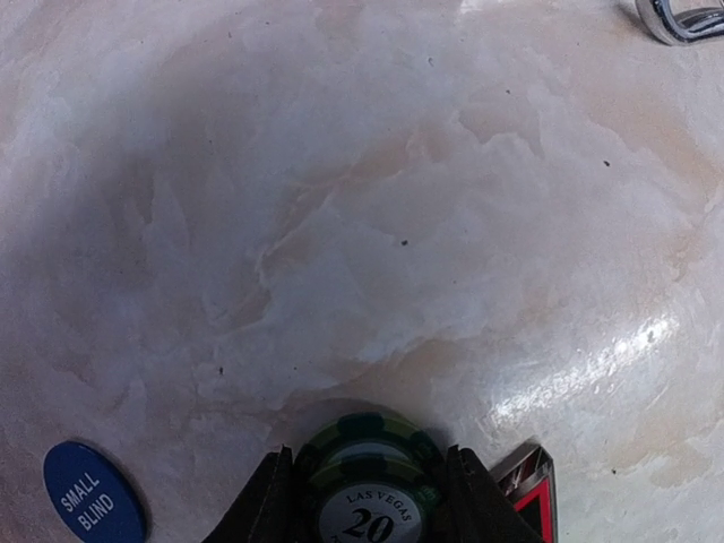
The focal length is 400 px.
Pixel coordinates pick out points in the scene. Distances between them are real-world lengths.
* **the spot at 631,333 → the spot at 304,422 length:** 9.4 centimeters.
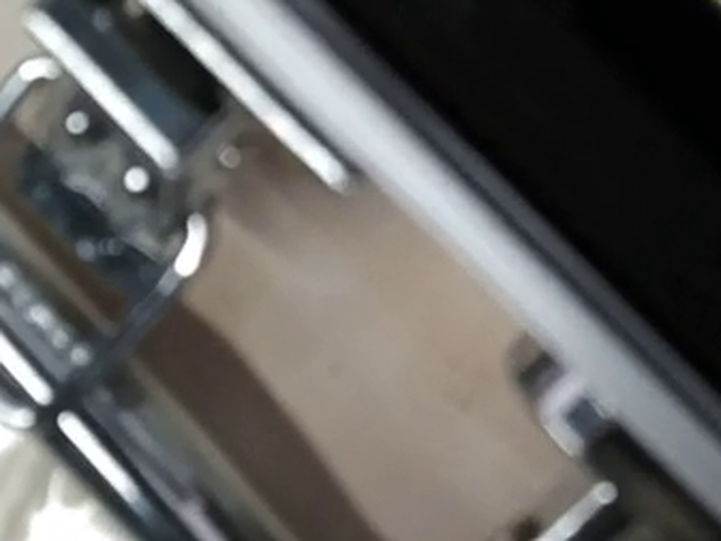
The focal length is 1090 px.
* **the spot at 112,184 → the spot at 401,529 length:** 4.1 centimeters.
